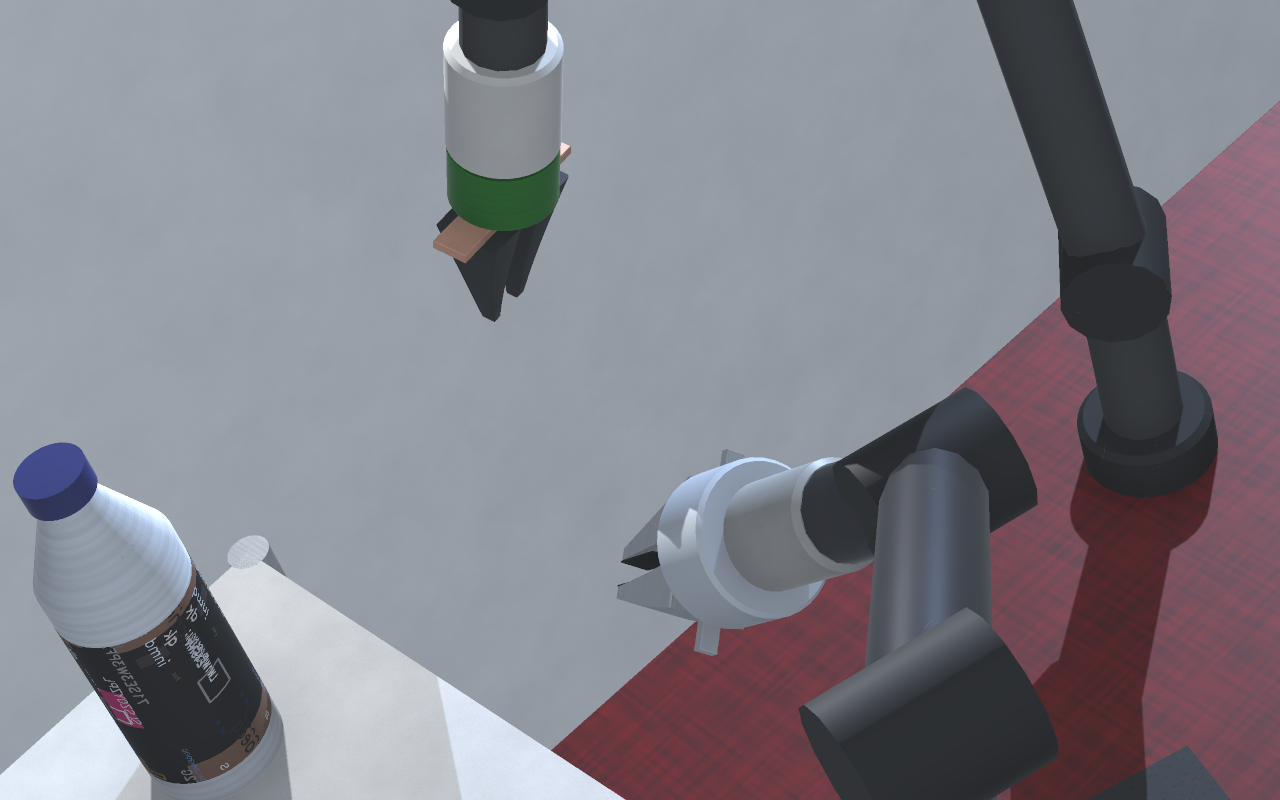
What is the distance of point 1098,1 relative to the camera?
6.733ft

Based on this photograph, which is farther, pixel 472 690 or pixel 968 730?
pixel 472 690

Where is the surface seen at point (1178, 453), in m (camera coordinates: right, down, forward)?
(0.304, 0.030, 1.556)

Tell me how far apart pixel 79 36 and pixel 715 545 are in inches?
18.07

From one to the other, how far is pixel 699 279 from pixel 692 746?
44.2 centimetres

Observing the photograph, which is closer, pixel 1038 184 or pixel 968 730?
pixel 968 730

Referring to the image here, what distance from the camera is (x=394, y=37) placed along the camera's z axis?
1623 millimetres

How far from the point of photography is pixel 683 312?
6.202 ft

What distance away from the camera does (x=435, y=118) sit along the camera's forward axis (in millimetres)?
1670

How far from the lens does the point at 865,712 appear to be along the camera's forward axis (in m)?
0.938

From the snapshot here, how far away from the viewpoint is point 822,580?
134.2 cm

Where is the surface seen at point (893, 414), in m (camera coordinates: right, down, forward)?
(0.193, 0.011, 2.096)

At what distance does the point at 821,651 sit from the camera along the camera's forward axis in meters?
1.566

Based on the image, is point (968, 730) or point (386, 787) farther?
point (386, 787)

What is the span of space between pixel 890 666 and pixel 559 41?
1.836 feet

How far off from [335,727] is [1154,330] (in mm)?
553

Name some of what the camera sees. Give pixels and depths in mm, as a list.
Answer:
- bottle [146,631]: 1108 mm

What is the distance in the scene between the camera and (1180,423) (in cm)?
156.7
